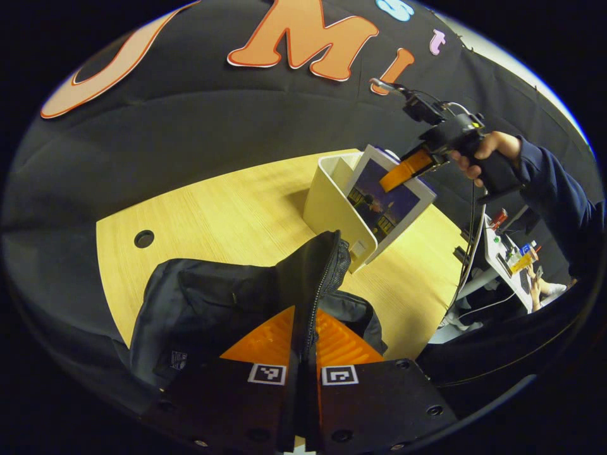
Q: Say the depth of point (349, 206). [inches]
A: approx. 16.1 in
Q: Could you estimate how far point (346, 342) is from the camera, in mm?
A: approx. 90 mm
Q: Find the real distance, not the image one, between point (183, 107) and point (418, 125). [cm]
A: approx. 137.4 cm
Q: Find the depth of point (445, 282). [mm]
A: approx. 542 mm
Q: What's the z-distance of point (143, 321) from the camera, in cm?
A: approx. 22.0 cm
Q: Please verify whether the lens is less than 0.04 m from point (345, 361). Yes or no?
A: no
